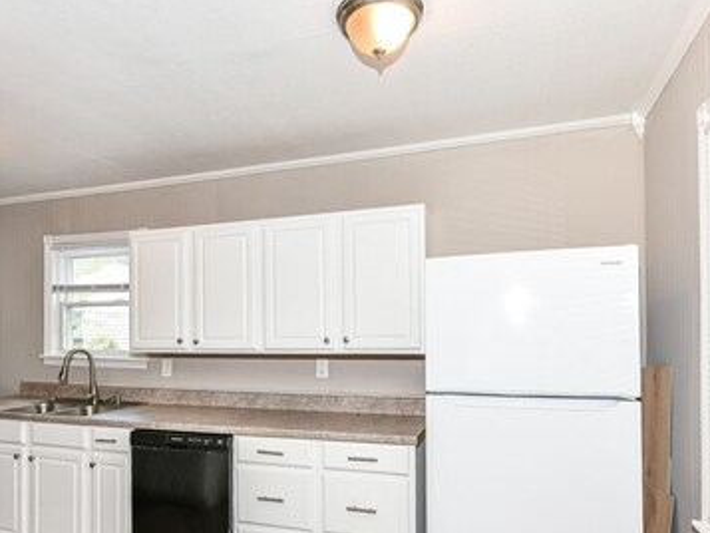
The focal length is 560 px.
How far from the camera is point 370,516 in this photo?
2.61 m

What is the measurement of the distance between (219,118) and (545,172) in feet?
5.88

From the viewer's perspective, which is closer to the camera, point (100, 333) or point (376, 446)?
point (376, 446)

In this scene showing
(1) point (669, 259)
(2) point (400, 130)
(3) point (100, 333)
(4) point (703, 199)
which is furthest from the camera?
(3) point (100, 333)

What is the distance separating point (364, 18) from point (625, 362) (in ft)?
5.04

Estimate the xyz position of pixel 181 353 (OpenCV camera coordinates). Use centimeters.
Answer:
(-112, 56, 348)

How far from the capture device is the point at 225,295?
11.1 feet

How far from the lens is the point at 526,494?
2.16m

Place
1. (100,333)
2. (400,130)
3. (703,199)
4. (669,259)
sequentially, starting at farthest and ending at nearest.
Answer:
(100,333) → (400,130) → (669,259) → (703,199)

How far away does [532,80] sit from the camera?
2.67 meters

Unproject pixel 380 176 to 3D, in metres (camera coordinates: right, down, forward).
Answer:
(0.14, -0.54, 3.52)

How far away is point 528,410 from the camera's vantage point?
219 cm

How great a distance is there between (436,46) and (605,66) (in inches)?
30.5

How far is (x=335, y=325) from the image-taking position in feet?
10.3

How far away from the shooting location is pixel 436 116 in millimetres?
3030

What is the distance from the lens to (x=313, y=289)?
3.18 metres

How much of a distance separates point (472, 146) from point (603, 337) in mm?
1568

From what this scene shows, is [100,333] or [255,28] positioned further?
[100,333]

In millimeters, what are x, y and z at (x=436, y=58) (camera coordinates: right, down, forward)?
(323, -841, 2433)

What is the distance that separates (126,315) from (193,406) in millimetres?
937

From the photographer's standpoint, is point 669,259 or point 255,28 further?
point 669,259

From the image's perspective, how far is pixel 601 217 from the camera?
3124mm

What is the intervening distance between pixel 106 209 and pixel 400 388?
2574 mm
